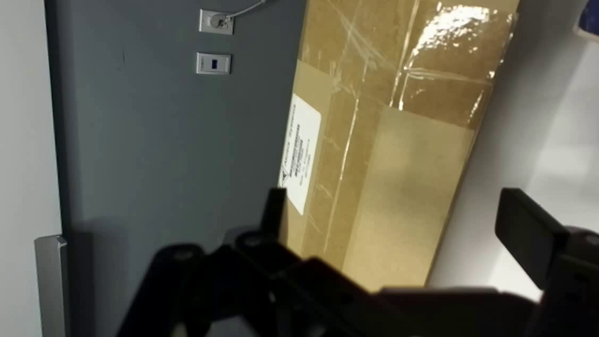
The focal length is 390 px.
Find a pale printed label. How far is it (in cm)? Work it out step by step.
Position in the image: (300, 154)
Edge pixels: (291, 201), (308, 103)
Span in the image = √((308 − 291)² + (201 − 103)²) = 99 px
True span ≈ 7.0 cm
Distance = focal length × true span ÷ span in the image = 390 × 7.0 ÷ 99 = 27.6 cm
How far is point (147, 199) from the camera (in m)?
1.361
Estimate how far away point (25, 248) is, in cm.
119.4
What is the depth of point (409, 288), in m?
0.101
